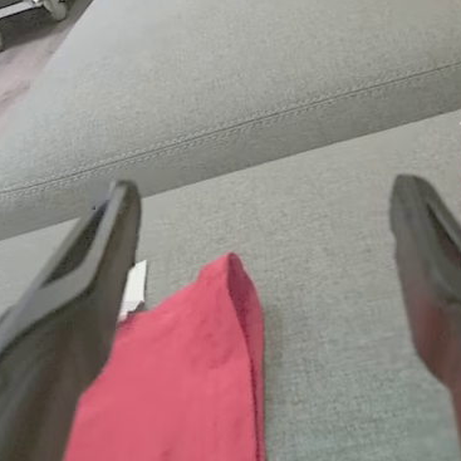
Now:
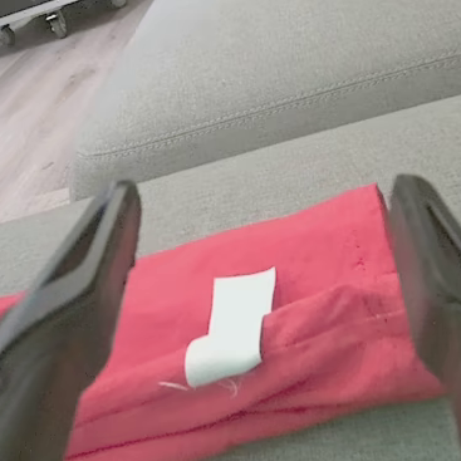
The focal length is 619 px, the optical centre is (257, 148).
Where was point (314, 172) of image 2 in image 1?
[214, 228]
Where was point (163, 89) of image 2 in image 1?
[73, 119]
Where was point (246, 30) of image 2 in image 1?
[166, 53]
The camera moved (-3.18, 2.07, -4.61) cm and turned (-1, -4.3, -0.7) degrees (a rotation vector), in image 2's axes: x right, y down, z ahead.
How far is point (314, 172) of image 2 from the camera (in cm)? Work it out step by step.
Same point in image 1: (214, 228)
Lens distortion: small
Corrected for the turn = (214, 228) rotated by (1, 4.3, 0.7) degrees = (260, 217)
Parallax in x = 260 - 314 = -54 px
Pixels from centre = 260 - 257 = 3 px
Depth = (focal length * move right - pixels from centre * move ahead) / parallax = (619 * (-3.18) - 3 * (-4.61)) / (-54) = (-1968.42 - (-13.83)) / (-54) = -1954.59 / (-54) = 36.2 cm
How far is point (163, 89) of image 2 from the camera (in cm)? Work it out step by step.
Same point in image 1: (73, 119)
Lens distortion: small
Corrected for the turn = (73, 119) rotated by (1, 4.3, 0.7) degrees = (123, 107)
Parallax in x = 123 - 163 = -40 px
Pixels from centre = 123 - 257 = -134 px
Depth = (focal length * move right - pixels from centre * move ahead) / parallax = (619 * (-3.18) - (-134) * (-4.61)) / (-40) = (-1968.42 - 617.74) / (-40) = -2586.16 / (-40) = 64.7 cm
